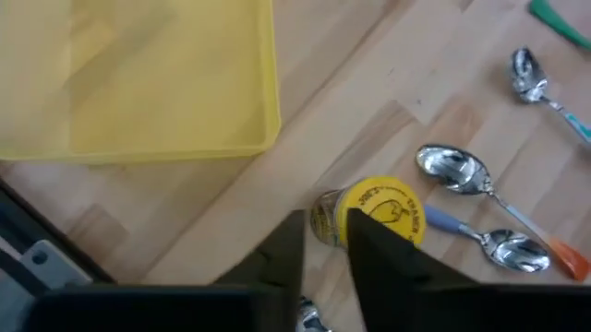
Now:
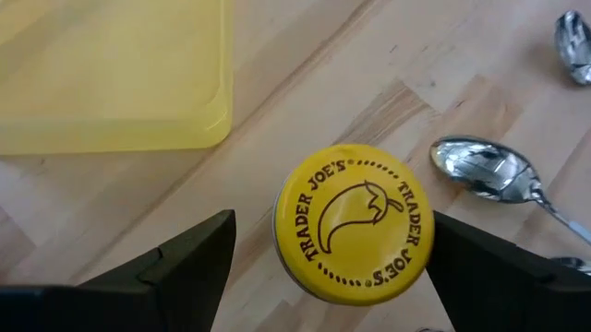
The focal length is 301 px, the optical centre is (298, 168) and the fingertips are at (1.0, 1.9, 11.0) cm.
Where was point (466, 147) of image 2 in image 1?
[440, 151]
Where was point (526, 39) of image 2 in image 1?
[490, 66]
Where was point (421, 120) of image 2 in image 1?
[410, 130]
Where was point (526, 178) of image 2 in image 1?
[481, 175]
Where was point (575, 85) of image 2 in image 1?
[522, 102]
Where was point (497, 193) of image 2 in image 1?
[461, 186]
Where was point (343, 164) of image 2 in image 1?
[377, 189]
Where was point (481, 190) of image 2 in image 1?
[450, 184]
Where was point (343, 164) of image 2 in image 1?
[378, 189]
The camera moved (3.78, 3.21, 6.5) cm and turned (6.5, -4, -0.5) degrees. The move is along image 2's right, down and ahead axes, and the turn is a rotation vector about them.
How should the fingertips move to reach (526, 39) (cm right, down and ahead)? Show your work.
Same point in image 1: (490, 66)
Lens distortion: small
With the camera's turn undone = (490, 66) rotated by (-6.5, 4, 0.5) degrees = (515, 101)
Shift in y = 101 - 39 = 62 px
Pixels from centre = 101 - 168 = -67 px
Depth = (focal length * move down - pixels from centre * move ahead) / shift = (301 * 3.21 - (-67) * 6.5) / 62 = (966.21 - (-435.5)) / 62 = 1401.71 / 62 = 22.6 cm
Right of the camera ~ 17.5 cm
Down from the camera ~ -9.9 cm
From the fingertips = (right, down, depth) - fingertips = (17.5, -9.9, 22.6) - (1.0, 1.9, 11.0) = (16.5, -11.8, 11.6) cm
Would closing now pinch that exact spot? no
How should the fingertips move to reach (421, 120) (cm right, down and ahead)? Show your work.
Same point in image 1: (410, 130)
Lens distortion: small
With the camera's turn undone = (410, 130) rotated by (-6.5, 4, 0.5) degrees = (434, 165)
Shift in y = 165 - 120 = 45 px
Pixels from centre = 165 - 168 = -3 px
Depth = (focal length * move down - pixels from centre * move ahead) / shift = (301 * 3.21 - (-3) * 6.5) / 45 = (966.21 - (-19.5)) / 45 = 985.71 / 45 = 21.9 cm
Right of the camera = (x - centre x) * depth / focal length = (421 - 298) * 21.9 / 301 = 8.9 cm
Down from the camera = (y - centre y) * depth / focal length = (120 - 168) * 21.9 / 301 = -3.5 cm
From the fingertips = (right, down, depth) - fingertips = (8.9, -3.5, 21.9) - (1.0, 1.9, 11.0) = (7.9, -5.4, 10.9) cm
Would closing now pinch that exact spot? no
